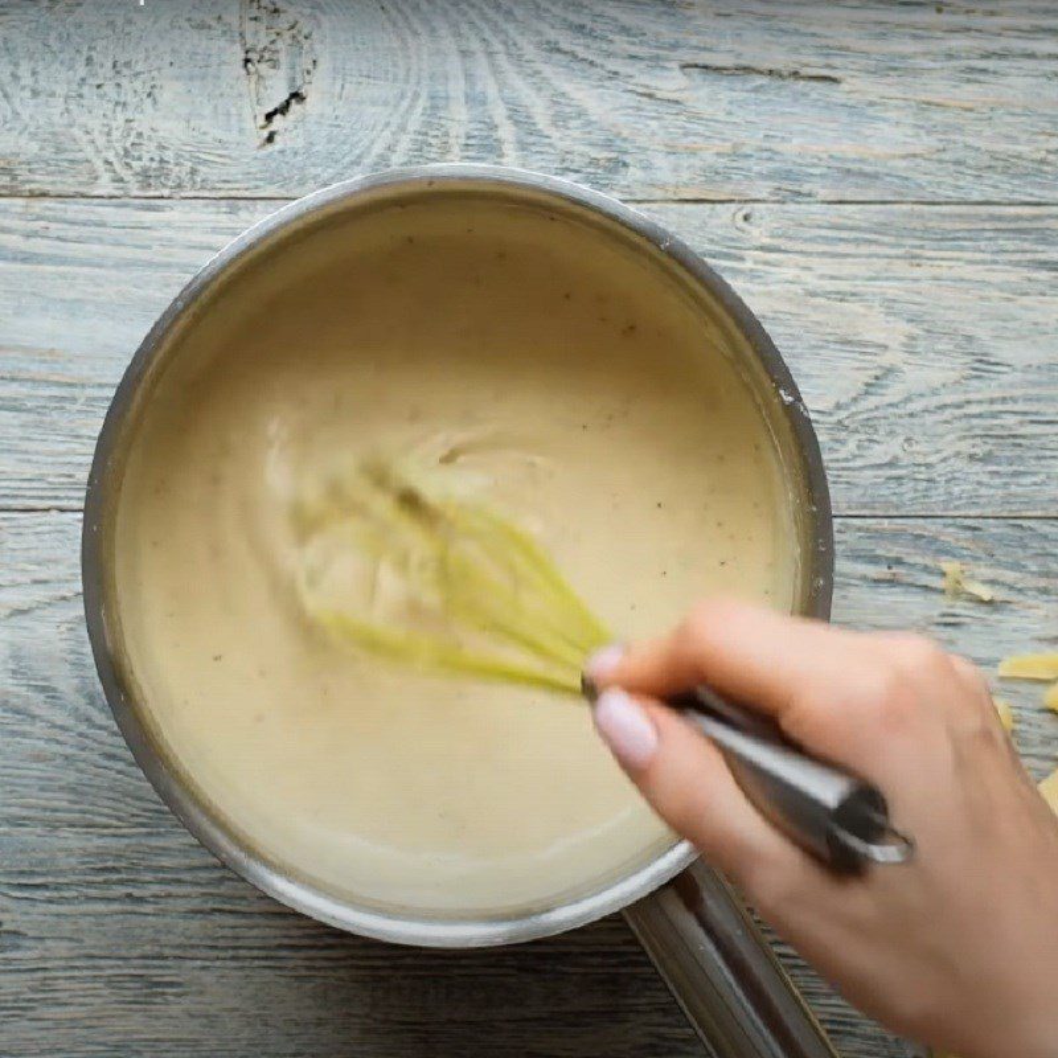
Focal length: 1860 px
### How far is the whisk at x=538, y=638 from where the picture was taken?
About 44.9 cm from the camera.

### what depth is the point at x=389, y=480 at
Roughly 45.6 cm.

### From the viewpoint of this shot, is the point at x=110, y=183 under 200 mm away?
No.

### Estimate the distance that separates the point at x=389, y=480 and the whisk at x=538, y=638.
Somewhere around 5.3 cm.

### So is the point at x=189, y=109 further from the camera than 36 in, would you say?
No.

